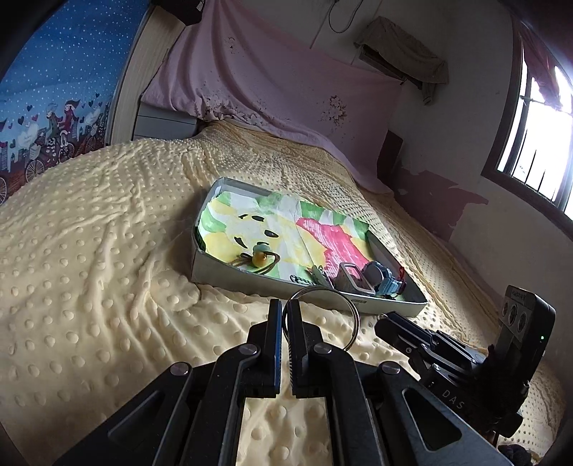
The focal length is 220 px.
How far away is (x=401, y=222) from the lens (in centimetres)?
112.7

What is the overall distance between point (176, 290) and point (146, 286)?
28 millimetres

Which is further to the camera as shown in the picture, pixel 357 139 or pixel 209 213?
pixel 357 139

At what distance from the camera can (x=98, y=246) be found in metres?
0.167

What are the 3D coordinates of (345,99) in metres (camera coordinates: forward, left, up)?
(1.323, -0.469, 1.129)

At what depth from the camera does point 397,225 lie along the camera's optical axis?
1018 mm

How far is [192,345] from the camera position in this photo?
0.135 meters

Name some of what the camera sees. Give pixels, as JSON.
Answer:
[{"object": "bangle", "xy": [322, 315]}]

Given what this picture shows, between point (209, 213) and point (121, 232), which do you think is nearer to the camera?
point (121, 232)

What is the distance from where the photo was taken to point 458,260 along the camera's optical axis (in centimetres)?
83.3

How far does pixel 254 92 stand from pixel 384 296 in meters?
1.400

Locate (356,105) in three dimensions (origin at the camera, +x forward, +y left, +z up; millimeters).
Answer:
(1349, -565, 1102)

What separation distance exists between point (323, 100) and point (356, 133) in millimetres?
359

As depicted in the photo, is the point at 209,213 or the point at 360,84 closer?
the point at 209,213

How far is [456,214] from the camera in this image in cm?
97.4

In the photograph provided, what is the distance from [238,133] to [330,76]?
91.0cm

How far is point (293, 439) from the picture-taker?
0.357ft

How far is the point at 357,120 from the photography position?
4.605 feet
